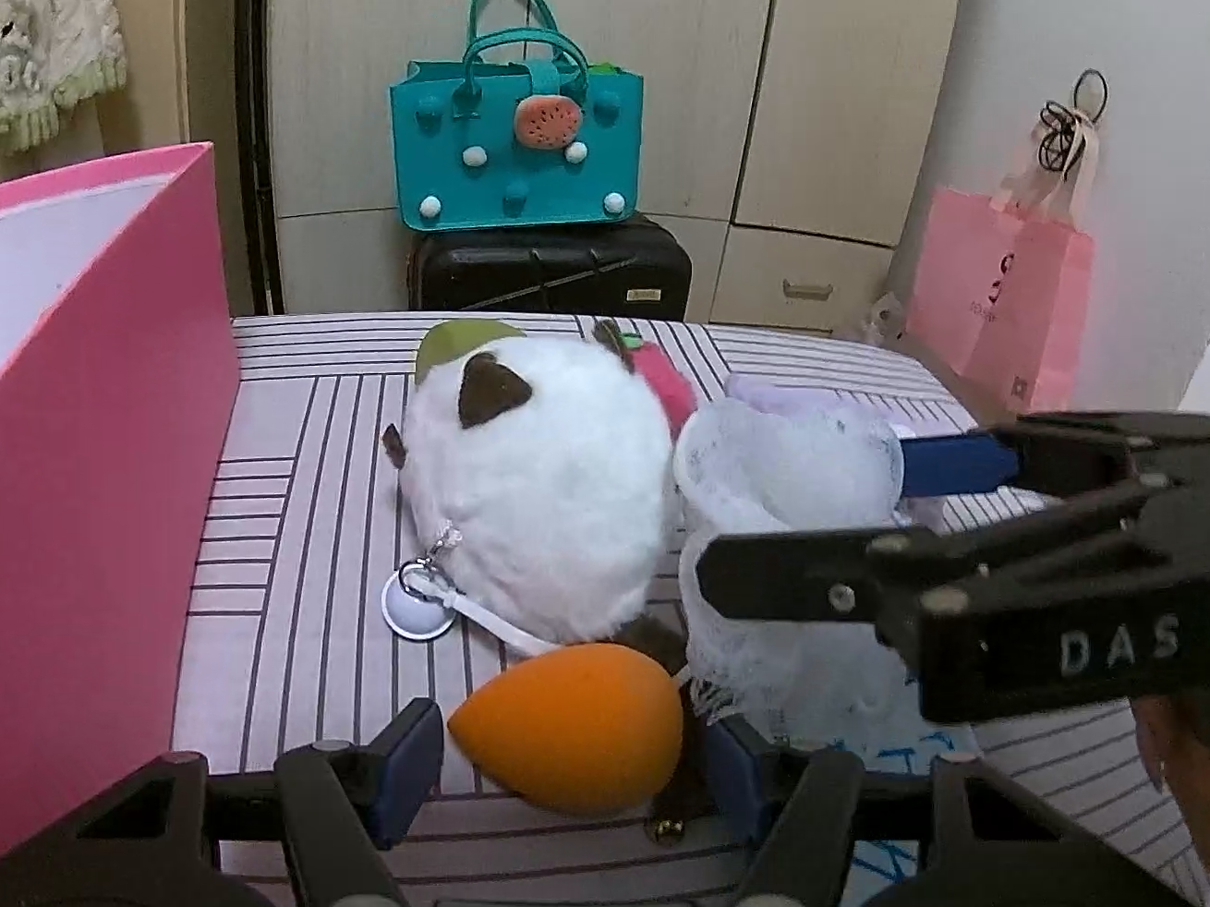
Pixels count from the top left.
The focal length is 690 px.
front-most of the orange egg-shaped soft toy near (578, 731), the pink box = pink box
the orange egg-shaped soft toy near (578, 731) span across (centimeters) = 4.4
